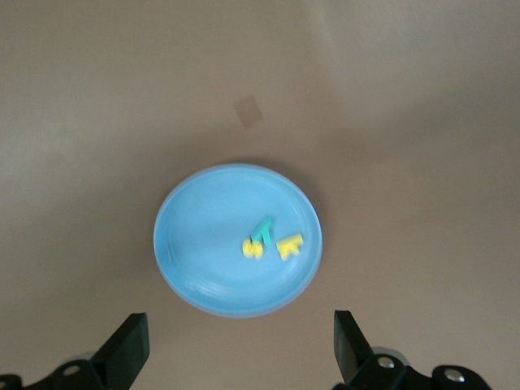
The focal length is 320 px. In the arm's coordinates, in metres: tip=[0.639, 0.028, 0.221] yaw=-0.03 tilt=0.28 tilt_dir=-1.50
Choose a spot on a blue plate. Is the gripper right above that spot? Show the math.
Blue plate: at (207, 236)
Going straight down, the gripper lands at: (247, 186)
Error right in the image: about -0.051 m
Error up in the image: about -0.063 m
Image right, in the arm's axes = (cos(yaw), sin(yaw)) = (cos(-0.03), sin(-0.03)) = (1.000, -0.030)
Image up, in the arm's axes = (-sin(yaw), cos(yaw)) = (0.030, 1.000)
Move = error right * image right + error up * image up = -0.051 * (1.000, -0.030) + (-0.063) * (0.030, 1.000) = (-0.053, -0.061) m
New position = tip + move = (0.639, 0.028) + (-0.053, -0.061) = (0.586, -0.033) m
Length of the move = sqrt((-0.053)^2 + (-0.061)^2) = 0.081 m
Lined up (within 0.02 m)? 0.081 >= 0.02, so no
